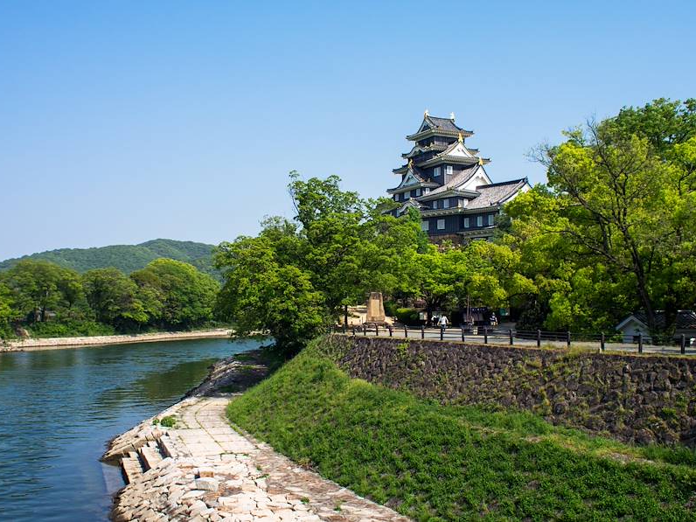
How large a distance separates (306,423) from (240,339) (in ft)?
51.4

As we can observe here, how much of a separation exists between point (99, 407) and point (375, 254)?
62.3 feet

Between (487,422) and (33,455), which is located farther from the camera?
(33,455)

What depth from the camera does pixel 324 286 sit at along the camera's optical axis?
37.1 meters

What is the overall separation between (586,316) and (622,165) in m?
6.28

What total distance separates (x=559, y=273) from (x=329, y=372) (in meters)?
11.5

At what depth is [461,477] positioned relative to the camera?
16899 mm

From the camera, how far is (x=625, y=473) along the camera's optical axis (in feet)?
47.8

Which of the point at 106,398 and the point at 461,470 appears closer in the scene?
the point at 461,470

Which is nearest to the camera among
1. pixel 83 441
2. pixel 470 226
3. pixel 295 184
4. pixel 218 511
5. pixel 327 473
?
pixel 218 511

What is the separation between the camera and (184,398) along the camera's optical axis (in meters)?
36.3

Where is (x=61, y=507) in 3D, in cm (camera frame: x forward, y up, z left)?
(2097, -833, 967)

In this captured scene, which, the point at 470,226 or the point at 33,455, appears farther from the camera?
the point at 470,226

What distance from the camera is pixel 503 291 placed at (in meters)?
34.7

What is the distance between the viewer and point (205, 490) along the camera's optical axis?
60.3 feet

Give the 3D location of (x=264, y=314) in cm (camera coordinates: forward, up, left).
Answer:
(3423, -293, 458)

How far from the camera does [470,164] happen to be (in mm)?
76760

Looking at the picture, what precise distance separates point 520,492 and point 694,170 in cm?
1886

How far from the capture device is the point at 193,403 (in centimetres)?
3237

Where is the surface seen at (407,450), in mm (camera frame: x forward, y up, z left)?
(19180, -5818, -1808)

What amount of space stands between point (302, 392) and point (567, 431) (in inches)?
527

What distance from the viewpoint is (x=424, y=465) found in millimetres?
18060

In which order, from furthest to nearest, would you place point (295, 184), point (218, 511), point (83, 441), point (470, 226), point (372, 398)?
1. point (470, 226)
2. point (295, 184)
3. point (83, 441)
4. point (372, 398)
5. point (218, 511)
